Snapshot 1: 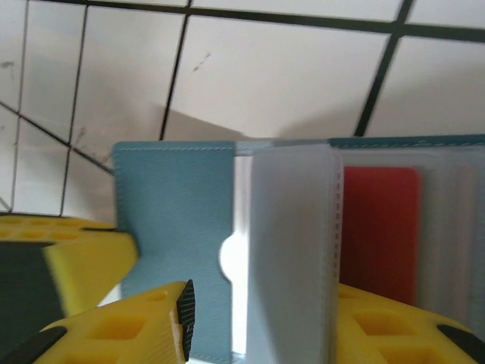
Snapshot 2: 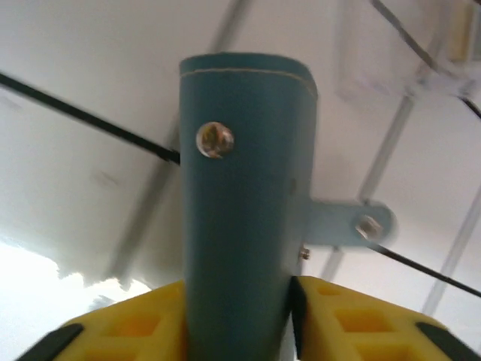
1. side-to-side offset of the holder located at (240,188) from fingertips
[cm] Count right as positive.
-0.2
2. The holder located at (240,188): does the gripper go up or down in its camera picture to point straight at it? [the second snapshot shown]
up
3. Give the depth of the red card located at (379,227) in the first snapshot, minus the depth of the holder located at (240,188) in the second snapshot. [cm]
3.1
